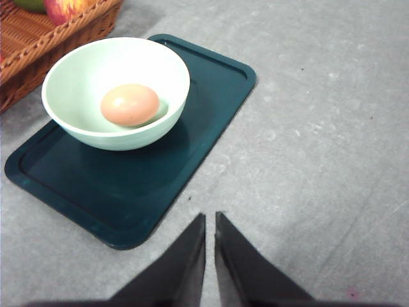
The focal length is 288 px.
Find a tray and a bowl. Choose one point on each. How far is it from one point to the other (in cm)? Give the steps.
Tray: pixel (192, 147), depth: about 30.7 cm
Bowl: pixel (74, 95), depth: about 29.4 cm
Gap across the image: about 13.0 cm
Depth gap = 30.7 - 29.4 = 1.3 cm
Distance = sqrt(gap across the image^2 + depth gap^2) = sqrt(13.0^2 + 1.3^2) = 13.1 cm
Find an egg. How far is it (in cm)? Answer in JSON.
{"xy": [129, 104], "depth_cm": 28.2}
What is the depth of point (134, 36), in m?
0.41
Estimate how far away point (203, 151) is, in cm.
30.0
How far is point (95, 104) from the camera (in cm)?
31.4
